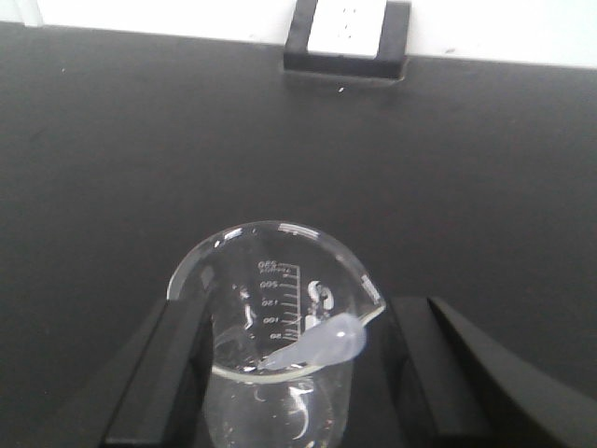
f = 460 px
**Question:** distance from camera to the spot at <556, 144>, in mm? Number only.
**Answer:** 448

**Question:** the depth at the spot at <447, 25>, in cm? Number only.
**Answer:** 60.2

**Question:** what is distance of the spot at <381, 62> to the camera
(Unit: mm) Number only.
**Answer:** 560

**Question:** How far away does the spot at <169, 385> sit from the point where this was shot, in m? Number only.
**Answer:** 0.084

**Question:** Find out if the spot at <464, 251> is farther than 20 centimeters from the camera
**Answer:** yep

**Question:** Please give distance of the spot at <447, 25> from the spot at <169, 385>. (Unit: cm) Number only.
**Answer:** 62.3

